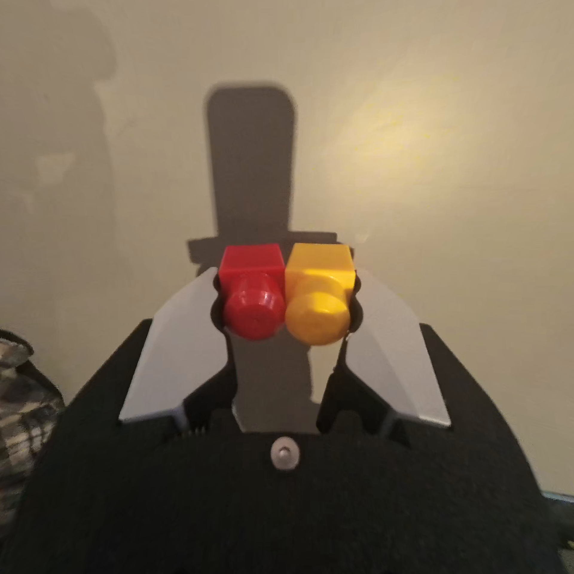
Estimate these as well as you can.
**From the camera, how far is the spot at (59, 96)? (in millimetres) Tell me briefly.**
The spot at (59, 96) sits 137mm from the camera.

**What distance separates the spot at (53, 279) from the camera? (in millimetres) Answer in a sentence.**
In this image, the depth of the spot at (53, 279) is roughly 207mm.

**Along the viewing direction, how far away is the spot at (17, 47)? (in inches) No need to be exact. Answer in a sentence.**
The range from the camera to the spot at (17, 47) is 5in.

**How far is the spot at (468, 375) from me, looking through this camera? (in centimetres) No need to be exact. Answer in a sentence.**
From the viewpoint of this photo, the spot at (468, 375) is 7cm away.

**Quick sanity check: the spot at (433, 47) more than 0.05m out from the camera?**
yes

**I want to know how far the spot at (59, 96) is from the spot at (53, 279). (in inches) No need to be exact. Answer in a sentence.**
In the real scene, the spot at (59, 96) and the spot at (53, 279) are separated by 6in, point to point.

